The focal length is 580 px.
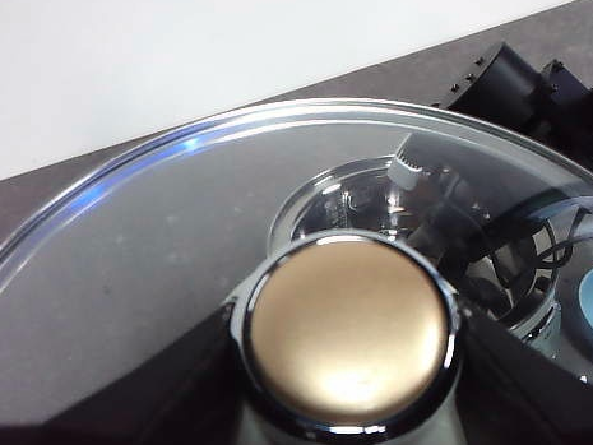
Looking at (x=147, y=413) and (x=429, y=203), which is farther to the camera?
(x=429, y=203)

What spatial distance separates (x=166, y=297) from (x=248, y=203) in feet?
0.135

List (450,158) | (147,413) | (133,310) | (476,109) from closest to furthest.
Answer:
(147,413) → (133,310) → (450,158) → (476,109)

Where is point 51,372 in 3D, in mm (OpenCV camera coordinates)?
(-68, 42, 171)

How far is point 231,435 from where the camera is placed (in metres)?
0.116

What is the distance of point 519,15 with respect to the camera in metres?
1.038

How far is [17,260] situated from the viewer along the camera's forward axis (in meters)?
0.178

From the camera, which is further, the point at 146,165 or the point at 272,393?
the point at 146,165

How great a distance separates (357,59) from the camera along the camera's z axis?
963 mm

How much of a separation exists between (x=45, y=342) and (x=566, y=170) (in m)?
0.175

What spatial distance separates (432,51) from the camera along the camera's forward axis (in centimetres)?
98.4

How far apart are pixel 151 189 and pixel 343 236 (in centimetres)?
10.0

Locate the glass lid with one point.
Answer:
(121, 260)

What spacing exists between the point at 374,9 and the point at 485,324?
890 millimetres

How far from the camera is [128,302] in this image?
0.184m

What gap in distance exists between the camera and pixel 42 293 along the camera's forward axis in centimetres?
17.7

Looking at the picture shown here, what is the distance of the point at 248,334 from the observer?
0.104m

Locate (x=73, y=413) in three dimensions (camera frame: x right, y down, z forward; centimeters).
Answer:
(-3.1, 2.7, 8.6)
